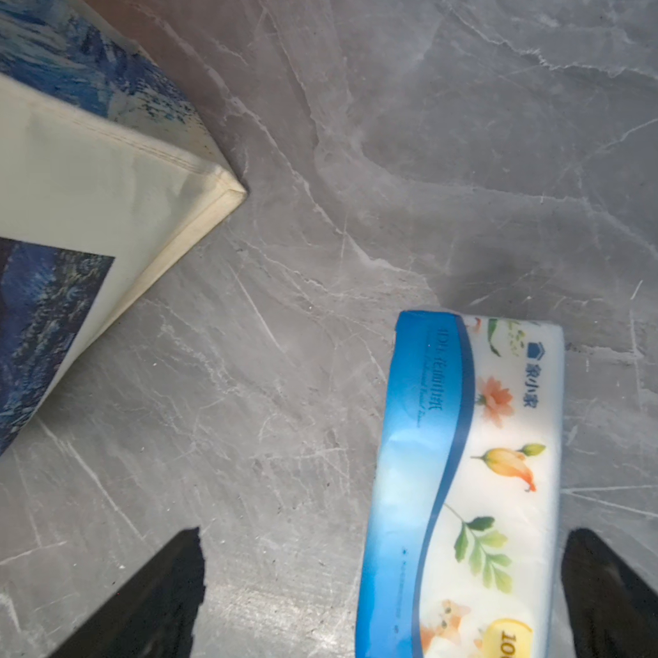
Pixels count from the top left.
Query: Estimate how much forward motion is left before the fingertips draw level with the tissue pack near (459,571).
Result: 0.037 meters
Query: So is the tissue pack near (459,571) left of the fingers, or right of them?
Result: Right
